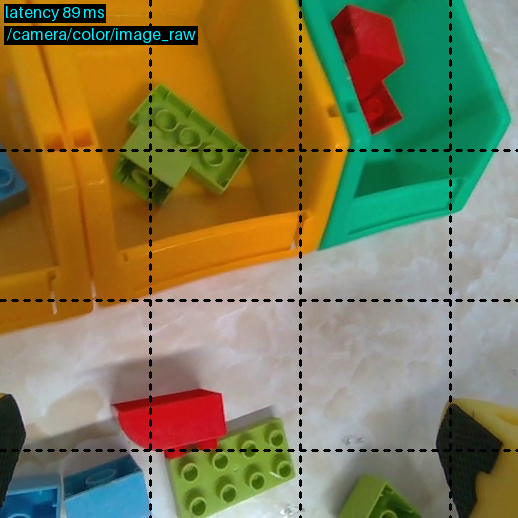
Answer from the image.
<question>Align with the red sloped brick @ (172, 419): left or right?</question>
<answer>left</answer>
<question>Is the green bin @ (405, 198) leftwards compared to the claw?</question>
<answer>no</answer>
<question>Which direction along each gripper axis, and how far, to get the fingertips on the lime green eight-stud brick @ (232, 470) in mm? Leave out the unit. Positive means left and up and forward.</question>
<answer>[-2, -115, 76]</answer>
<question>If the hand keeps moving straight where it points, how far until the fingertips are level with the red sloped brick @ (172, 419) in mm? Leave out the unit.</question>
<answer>68</answer>
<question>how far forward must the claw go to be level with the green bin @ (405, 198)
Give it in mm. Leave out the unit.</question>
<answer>172</answer>
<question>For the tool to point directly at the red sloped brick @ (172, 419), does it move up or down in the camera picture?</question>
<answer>down</answer>
